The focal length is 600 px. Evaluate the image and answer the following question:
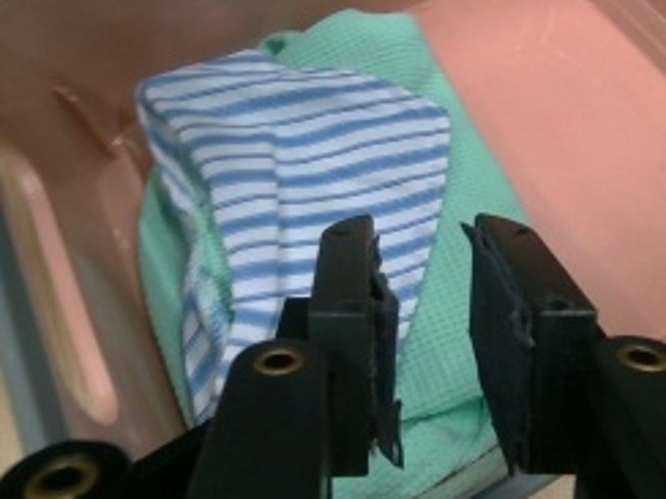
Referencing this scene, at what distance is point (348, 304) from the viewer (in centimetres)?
7.6

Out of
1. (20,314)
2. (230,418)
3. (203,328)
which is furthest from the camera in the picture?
(203,328)

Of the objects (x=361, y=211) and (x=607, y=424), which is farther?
(x=361, y=211)

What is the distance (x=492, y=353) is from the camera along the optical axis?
8.8 cm

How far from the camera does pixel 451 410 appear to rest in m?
0.176

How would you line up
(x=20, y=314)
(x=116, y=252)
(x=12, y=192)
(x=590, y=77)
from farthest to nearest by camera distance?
1. (x=590, y=77)
2. (x=116, y=252)
3. (x=12, y=192)
4. (x=20, y=314)

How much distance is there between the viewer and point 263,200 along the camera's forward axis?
190mm

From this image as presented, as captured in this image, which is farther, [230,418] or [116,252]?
[116,252]

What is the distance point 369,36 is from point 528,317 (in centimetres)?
17.3

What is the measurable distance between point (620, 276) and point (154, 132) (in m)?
0.173

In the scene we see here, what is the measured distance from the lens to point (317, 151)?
8.10 inches

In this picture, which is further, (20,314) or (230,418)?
(20,314)

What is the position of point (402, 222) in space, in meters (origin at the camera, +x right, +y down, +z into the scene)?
(0.023, -0.009, 0.195)

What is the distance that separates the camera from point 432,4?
264mm

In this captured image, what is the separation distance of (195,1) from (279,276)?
10.8 centimetres

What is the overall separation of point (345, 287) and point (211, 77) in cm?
15.3

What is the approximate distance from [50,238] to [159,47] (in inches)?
3.57

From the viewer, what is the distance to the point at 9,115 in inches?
7.33

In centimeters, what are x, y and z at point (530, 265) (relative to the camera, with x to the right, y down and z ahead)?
(2.8, 0.2, 8.3)

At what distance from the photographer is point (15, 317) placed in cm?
12.4

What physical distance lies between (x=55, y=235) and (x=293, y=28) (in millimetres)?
130

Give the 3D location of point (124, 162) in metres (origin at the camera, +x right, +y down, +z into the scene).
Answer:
(-0.082, -0.035, 0.238)

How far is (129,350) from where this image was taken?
18.6cm
